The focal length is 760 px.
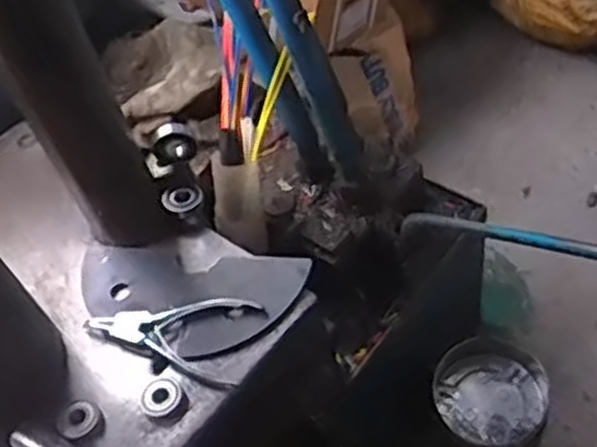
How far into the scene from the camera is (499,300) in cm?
109.5

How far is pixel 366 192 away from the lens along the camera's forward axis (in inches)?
31.02

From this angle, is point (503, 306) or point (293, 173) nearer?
point (293, 173)

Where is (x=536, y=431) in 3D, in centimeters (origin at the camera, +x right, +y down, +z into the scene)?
(25.6, 22.5, 79.6)

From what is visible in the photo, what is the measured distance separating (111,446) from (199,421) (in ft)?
0.207

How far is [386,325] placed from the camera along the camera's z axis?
82.9 centimetres

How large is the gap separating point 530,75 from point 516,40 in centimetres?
8.6

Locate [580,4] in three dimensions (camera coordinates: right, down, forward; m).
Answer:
(0.502, -0.392, 1.305)

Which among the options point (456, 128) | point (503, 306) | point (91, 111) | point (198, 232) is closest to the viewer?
point (91, 111)

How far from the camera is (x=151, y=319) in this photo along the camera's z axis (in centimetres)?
62.8

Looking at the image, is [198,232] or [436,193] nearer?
[198,232]

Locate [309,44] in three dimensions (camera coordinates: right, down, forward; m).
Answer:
(0.010, -0.151, 0.647)

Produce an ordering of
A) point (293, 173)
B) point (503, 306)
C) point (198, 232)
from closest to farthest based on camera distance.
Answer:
point (198, 232), point (293, 173), point (503, 306)

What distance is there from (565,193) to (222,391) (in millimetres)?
835

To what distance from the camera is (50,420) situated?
59.3cm

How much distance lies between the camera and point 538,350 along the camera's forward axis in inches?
41.60

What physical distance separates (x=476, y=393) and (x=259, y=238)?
311mm

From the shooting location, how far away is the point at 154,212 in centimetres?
68.2

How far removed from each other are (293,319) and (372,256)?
0.664 feet

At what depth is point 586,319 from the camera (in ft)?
3.569

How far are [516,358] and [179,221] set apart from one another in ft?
1.363

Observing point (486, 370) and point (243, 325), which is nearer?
point (243, 325)

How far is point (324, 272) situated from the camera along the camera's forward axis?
786 millimetres
